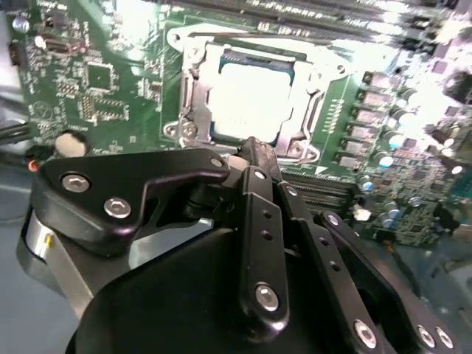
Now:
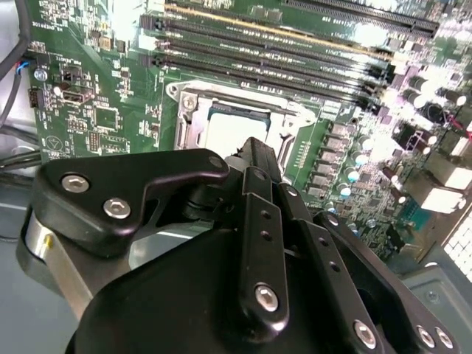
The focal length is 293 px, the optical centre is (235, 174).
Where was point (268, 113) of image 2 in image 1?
[292, 63]
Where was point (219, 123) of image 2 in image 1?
[233, 75]
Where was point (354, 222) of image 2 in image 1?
[394, 200]
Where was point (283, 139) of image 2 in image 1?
[310, 95]
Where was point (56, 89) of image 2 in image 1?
[37, 39]
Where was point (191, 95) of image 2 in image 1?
[198, 42]
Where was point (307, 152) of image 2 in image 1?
[339, 112]
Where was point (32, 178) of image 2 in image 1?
[24, 156]
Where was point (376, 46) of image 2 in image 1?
out of view
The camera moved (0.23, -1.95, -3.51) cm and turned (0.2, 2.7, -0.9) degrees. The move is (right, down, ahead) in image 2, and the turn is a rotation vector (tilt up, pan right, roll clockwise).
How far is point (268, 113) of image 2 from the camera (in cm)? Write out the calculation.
Match in image 1: (292, 63)
Lens distortion: small
Without the rotation = (292, 63) rotated by (-0.2, -2.7, 0.9) degrees = (279, 66)
Disparity in y = 66 − 113 = -47 px
Pixels from centre = 66 − 174 = -108 px
Depth = (focal length × move down − pixels from centre × move ahead) ÷ disparity = (293 × (-1.95) − (-108) × (-3.51)) ÷ (-47) = (-571.35 − 379.08) ÷ (-47) = -950.43 ÷ (-47) = 20.2 cm
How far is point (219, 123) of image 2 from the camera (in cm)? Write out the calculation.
Match in image 1: (233, 75)
Lens distortion: small
Without the rotation = (233, 75) rotated by (-0.2, -2.7, 0.9) degrees = (221, 76)
Disparity in y = 76 − 123 = -47 px
Pixels from centre = 76 − 174 = -98 px
Depth = (focal length × move down − pixels from centre × move ahead) ÷ disparity = (293 × (-1.95) − (-98) × (-3.51)) ÷ (-47) = (-571.35 − 343.98) ÷ (-47) = -915.33 ÷ (-47) = 19.5 cm
